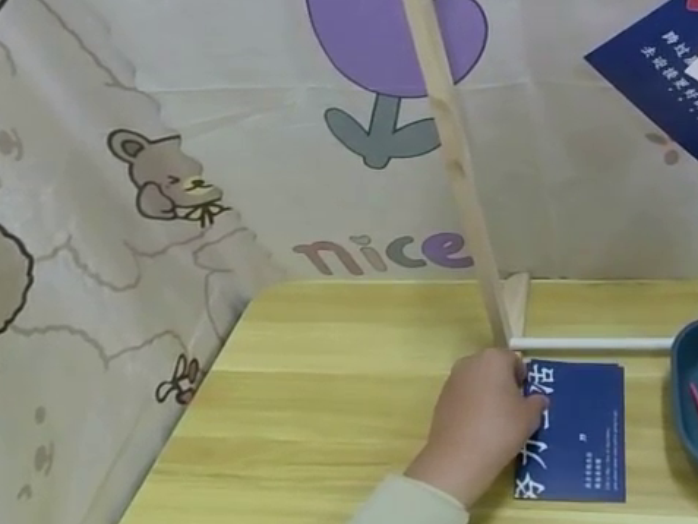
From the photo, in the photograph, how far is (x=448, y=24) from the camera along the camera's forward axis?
511 mm

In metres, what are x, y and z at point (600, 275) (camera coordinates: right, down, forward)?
(0.277, 0.022, 0.740)

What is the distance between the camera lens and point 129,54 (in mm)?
597

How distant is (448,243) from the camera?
751mm

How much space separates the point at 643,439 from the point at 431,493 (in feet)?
0.726

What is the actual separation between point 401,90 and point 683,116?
0.799 feet

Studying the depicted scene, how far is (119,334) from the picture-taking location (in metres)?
0.711

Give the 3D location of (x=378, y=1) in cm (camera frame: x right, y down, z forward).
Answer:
(1.8, -22.1, 51.2)

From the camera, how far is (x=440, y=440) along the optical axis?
0.552 meters

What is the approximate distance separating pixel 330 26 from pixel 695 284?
0.485 metres

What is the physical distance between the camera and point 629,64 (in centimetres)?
41.7

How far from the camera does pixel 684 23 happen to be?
1.247 feet

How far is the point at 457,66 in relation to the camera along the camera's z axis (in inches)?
21.09

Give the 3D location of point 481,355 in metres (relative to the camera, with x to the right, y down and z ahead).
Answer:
(0.112, 0.092, 0.600)

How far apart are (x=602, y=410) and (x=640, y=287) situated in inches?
6.91

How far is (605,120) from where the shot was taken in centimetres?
54.9

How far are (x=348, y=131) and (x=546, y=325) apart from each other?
0.997 feet
